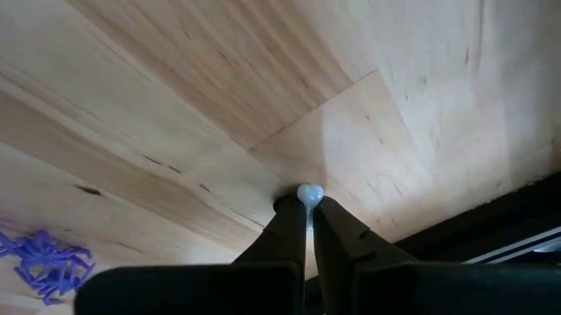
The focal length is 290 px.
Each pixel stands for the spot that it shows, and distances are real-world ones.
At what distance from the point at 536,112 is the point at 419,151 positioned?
41 mm

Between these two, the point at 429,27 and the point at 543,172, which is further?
the point at 543,172

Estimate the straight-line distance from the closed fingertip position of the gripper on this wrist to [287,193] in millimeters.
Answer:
11

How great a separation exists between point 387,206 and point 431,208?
2.4 centimetres

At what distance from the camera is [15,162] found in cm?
7.9

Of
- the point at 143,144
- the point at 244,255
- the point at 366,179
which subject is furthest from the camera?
the point at 366,179

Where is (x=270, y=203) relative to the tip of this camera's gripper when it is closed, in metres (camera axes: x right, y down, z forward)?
(-0.017, 0.000, 0.002)

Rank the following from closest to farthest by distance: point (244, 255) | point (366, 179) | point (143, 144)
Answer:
point (244, 255) → point (143, 144) → point (366, 179)

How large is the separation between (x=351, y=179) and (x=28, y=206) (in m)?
0.110

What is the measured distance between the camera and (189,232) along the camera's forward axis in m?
0.116

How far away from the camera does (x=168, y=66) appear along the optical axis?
0.220ft

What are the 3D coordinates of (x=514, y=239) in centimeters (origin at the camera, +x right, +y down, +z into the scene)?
(10.5, 3.8, 12.9)

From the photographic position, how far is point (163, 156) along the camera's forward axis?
0.086 meters

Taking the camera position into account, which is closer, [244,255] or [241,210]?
[244,255]

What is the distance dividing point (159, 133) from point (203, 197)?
0.032m

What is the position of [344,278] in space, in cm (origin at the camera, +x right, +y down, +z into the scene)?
(1.3, 2.8, 6.4)

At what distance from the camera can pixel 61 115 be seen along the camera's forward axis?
0.071 meters

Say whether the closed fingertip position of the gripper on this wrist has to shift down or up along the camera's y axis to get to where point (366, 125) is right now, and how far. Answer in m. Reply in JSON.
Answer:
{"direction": "up", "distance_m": 0.029}

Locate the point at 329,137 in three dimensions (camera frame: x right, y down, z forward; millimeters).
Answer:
(14, -6, 91)

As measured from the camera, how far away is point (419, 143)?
0.100 metres

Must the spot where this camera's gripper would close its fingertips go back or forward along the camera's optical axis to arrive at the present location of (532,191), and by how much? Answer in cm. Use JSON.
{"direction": "forward", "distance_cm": 2.1}

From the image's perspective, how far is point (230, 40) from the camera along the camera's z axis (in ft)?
0.214

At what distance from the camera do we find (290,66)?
72 millimetres

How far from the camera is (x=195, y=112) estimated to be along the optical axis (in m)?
0.077

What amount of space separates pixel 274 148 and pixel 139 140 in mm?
40

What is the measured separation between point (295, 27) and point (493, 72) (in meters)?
0.062

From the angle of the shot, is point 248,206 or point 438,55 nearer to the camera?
point 438,55
